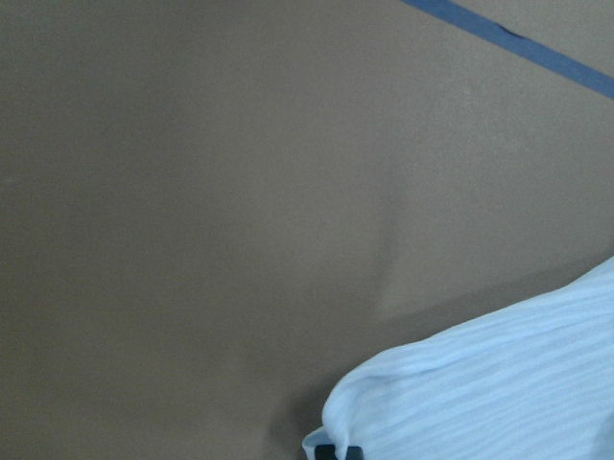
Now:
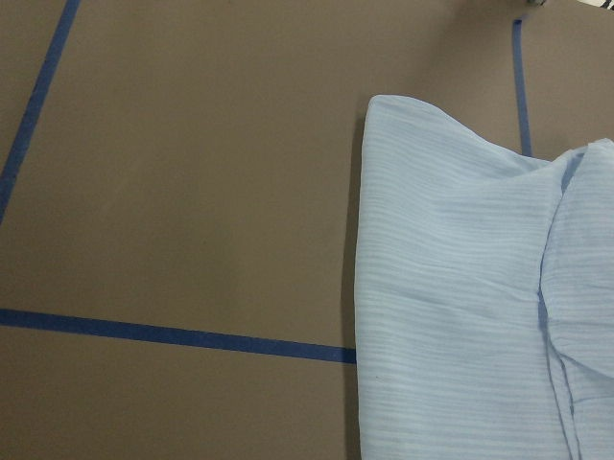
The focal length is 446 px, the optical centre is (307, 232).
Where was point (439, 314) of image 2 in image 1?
out of view
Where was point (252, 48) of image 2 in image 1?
out of view
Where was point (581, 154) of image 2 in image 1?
out of view
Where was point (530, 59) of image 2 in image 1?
out of view
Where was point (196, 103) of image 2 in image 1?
out of view
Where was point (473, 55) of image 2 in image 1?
out of view
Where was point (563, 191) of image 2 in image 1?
out of view
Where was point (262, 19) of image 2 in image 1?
out of view
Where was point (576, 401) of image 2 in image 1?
out of view
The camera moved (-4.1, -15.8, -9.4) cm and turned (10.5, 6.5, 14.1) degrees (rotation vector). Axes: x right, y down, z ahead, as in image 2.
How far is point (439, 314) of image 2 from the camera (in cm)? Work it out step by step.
Same point in image 1: out of view, so can't triangulate
Estimated depth ≈ 32.4 cm
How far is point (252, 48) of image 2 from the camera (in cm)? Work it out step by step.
Same point in image 1: out of view, so can't triangulate
Estimated depth ≈ 37.1 cm
